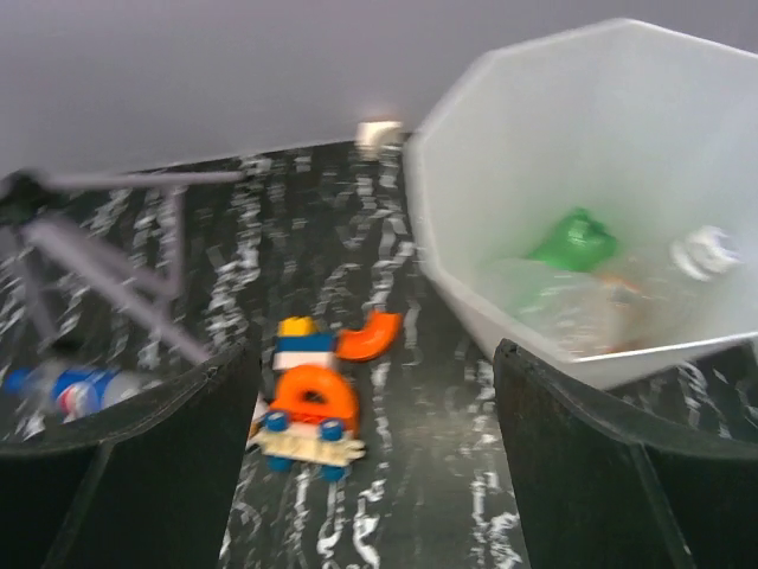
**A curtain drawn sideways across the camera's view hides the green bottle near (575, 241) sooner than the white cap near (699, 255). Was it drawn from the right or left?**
left

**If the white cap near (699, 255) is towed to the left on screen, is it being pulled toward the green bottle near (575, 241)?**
yes

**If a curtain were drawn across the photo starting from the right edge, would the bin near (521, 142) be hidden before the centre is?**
yes

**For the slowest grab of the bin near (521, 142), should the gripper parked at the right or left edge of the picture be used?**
left

